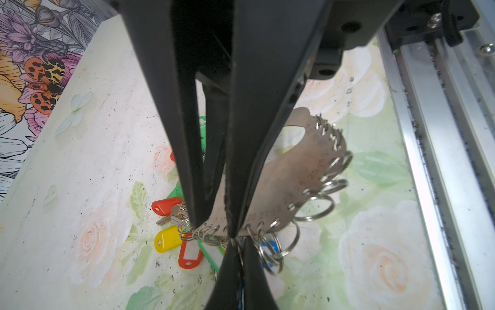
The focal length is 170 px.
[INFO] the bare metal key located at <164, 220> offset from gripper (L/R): Left 93 millimetres
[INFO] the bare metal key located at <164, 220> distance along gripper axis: 96 millimetres
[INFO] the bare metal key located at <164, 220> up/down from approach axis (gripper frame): Down 84 millimetres
